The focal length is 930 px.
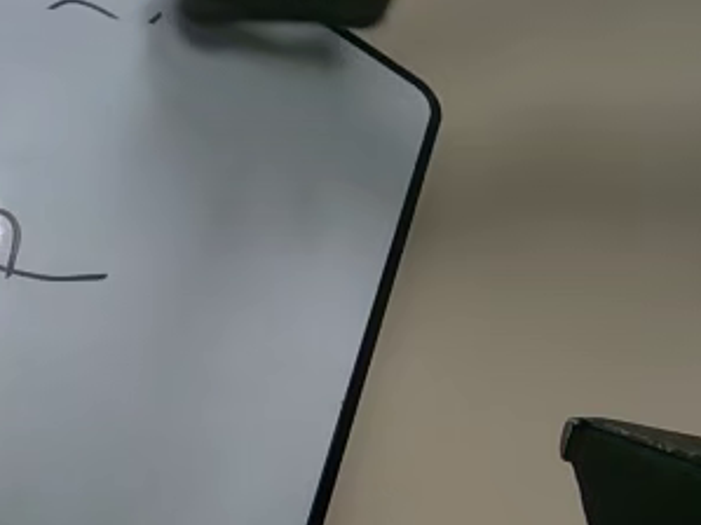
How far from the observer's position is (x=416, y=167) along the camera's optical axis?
346mm

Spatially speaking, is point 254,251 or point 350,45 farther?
point 350,45

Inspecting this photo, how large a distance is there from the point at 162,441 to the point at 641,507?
160 millimetres

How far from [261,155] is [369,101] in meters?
0.060

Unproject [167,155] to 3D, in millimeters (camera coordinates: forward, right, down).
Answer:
(282, -55, -32)

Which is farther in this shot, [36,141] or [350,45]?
[350,45]

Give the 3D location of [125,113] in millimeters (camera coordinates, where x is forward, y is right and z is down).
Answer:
(280, -67, -45)

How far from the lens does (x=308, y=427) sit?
26.4 centimetres

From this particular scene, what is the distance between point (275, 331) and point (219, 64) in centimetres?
9.7

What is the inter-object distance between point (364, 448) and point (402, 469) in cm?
1.3

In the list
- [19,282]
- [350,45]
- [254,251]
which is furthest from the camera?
[350,45]

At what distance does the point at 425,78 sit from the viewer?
39.9cm

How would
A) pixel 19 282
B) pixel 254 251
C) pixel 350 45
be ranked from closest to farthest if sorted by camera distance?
pixel 19 282 < pixel 254 251 < pixel 350 45

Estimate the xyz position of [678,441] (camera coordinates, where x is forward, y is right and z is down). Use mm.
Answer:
(93, 31, 17)

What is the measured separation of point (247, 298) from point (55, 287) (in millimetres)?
59

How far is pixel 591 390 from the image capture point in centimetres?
29.7

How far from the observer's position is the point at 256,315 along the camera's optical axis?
0.272 m

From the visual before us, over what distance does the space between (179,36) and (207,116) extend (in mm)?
31

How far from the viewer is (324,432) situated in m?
0.267

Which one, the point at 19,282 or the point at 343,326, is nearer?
the point at 19,282

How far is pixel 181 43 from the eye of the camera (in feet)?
1.012

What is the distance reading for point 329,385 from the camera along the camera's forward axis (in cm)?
27.6

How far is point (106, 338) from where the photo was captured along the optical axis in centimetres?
23.8
